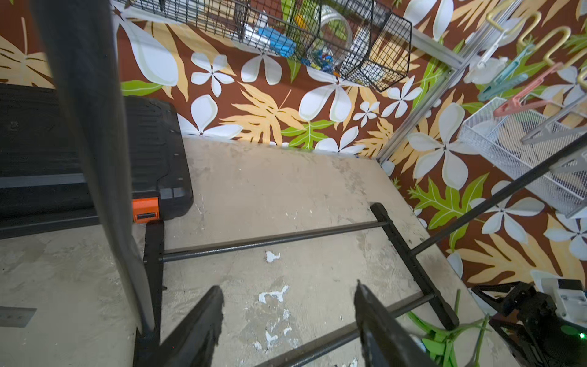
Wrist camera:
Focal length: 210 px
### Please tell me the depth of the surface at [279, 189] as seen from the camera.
54.0 centimeters

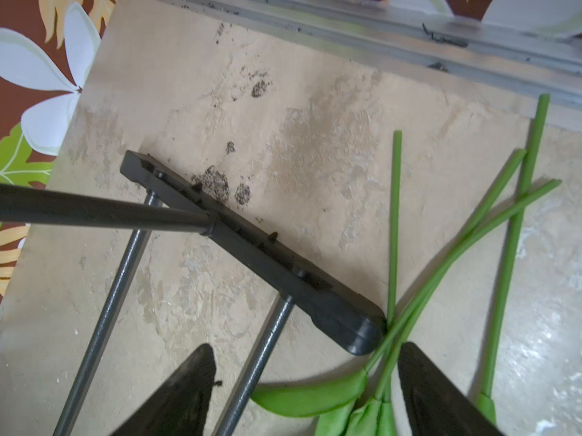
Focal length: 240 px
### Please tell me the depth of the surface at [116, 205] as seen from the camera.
15.1 centimeters

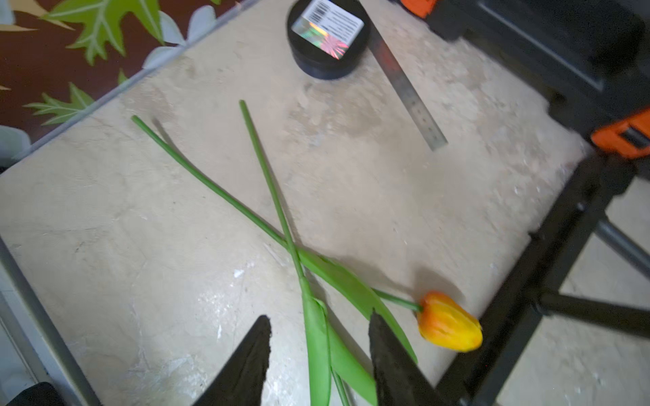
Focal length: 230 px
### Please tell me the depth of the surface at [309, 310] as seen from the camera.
17.4 centimeters

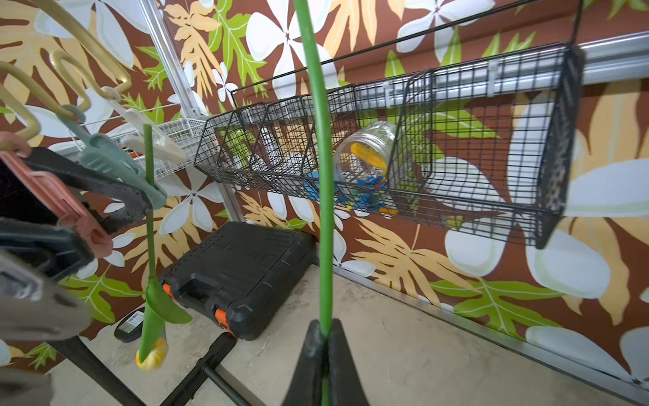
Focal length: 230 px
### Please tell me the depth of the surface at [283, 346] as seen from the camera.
45.2 centimeters

